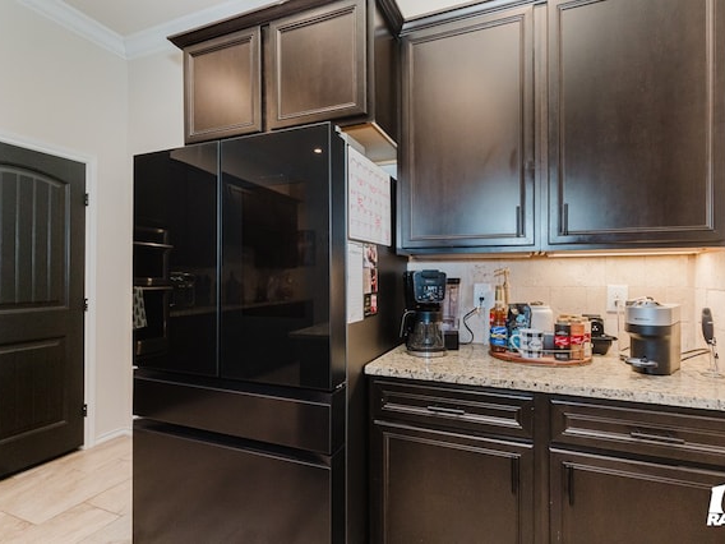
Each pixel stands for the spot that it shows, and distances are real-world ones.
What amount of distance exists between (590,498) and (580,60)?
1.66 meters

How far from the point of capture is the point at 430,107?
1811mm

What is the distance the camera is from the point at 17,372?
2.52m

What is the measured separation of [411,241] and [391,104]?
25.5 inches

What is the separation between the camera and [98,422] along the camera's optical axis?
2.95 meters

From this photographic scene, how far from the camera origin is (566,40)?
1.60 m

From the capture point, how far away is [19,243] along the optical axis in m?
2.50

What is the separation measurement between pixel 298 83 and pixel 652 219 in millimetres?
1567

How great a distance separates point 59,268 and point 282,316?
217cm

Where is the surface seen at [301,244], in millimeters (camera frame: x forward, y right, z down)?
(1438, -221, -101)

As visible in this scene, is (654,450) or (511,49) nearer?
(654,450)

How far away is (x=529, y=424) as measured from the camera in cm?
139

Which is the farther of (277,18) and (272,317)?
(277,18)

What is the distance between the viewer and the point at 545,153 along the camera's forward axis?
1632mm

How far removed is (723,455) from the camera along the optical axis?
1172 millimetres

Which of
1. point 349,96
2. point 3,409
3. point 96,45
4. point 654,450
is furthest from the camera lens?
point 96,45

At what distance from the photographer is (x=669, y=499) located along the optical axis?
1.22 m

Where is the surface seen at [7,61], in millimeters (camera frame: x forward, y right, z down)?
(2458, -2189, -1295)

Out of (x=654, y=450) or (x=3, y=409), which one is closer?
(x=654, y=450)

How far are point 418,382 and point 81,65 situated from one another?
10.6 ft

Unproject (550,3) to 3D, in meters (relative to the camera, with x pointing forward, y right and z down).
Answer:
(1.62, 0.79, -1.13)

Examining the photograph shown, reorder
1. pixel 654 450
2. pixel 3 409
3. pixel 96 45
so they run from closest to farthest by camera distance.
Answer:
pixel 654 450 → pixel 3 409 → pixel 96 45

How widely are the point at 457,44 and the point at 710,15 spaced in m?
0.93
